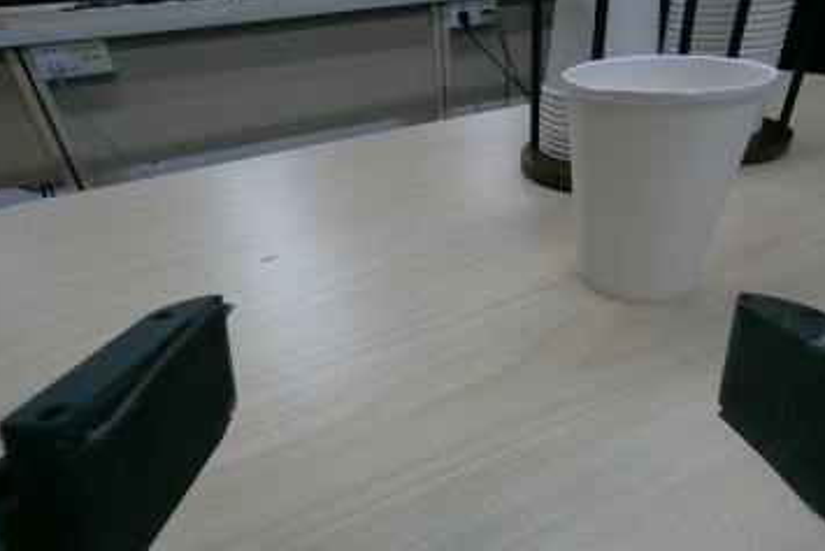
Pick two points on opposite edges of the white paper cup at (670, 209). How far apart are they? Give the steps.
Physical span ≈ 10.7 cm
Opposite edges: (670, 56), (670, 298)
Span in the image = 298 - 56 = 242 px
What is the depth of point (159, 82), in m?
1.434
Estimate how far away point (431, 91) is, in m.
1.772
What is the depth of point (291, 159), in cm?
42.7
